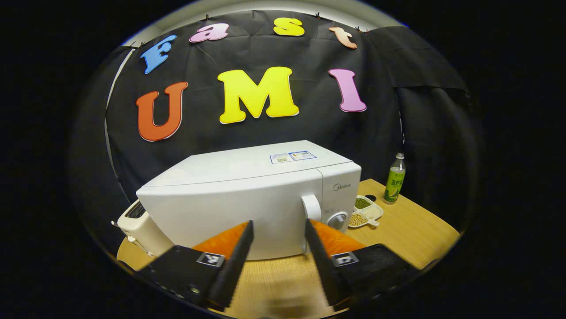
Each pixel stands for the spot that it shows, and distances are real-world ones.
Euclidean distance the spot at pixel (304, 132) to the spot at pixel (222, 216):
52.5 centimeters
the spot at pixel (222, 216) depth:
17.2 centimeters
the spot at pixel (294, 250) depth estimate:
23.3 centimeters
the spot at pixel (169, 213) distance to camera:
15.7 centimeters
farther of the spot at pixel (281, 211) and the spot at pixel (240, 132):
the spot at pixel (240, 132)
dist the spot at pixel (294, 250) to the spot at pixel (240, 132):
49.8 centimeters
